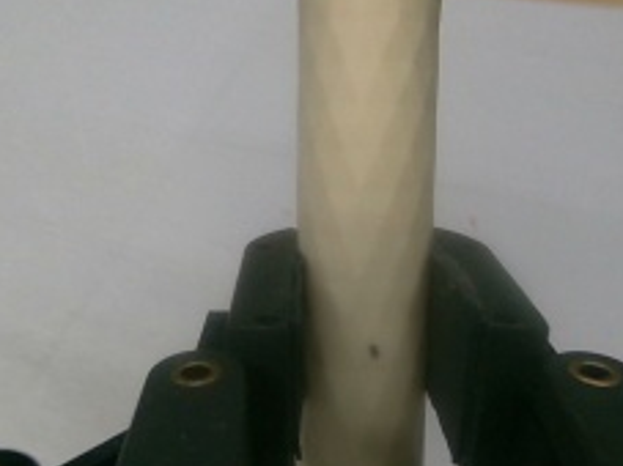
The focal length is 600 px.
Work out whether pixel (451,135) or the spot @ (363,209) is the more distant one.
pixel (451,135)
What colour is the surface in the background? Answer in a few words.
Pale grey
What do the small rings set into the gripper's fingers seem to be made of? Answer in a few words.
Brass-coloured metal
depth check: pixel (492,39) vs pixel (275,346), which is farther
pixel (492,39)
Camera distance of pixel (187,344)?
215 mm
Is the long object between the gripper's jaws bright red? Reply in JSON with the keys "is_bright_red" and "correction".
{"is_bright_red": false, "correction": "The long object between the jaws is cream or pale beige, not bright red."}
